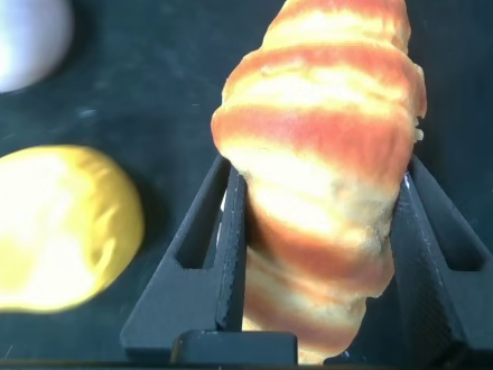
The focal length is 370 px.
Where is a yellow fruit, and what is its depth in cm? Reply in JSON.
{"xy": [37, 222], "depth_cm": 12.4}
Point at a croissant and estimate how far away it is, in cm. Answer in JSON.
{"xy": [314, 122], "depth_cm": 8.8}
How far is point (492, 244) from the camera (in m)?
0.17
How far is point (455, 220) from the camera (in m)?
0.09
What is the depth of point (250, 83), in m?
0.10
